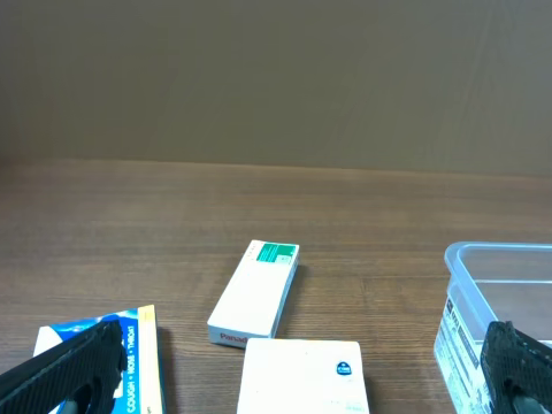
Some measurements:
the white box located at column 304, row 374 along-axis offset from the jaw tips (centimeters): 9.7
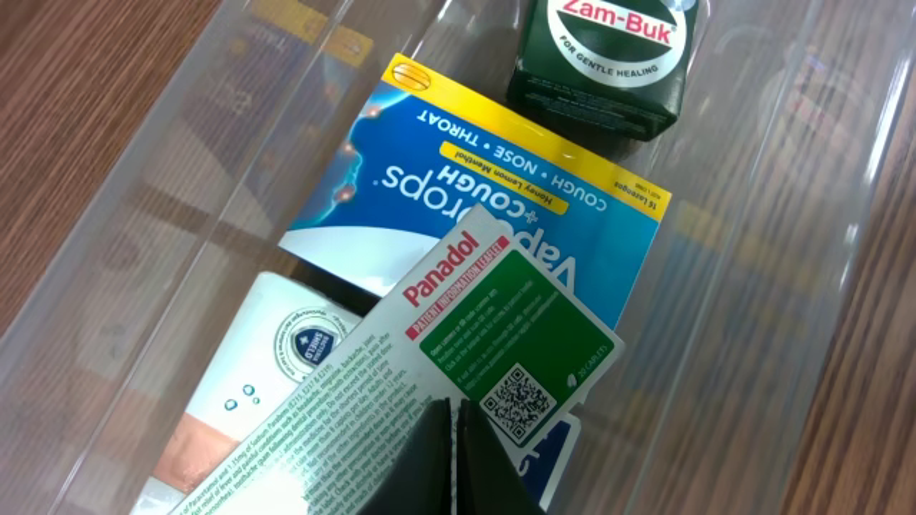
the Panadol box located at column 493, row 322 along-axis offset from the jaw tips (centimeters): 2.3
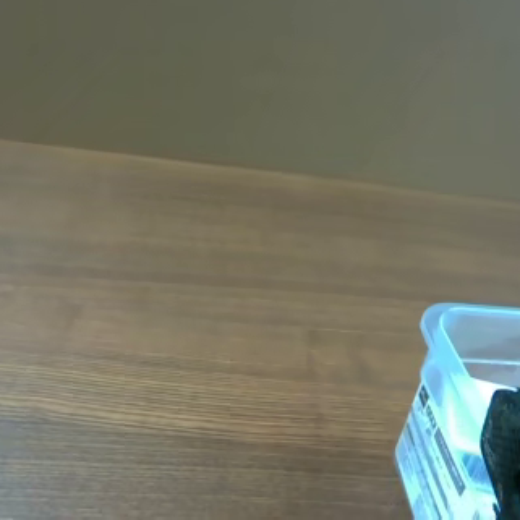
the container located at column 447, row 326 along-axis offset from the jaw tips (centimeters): 13.8
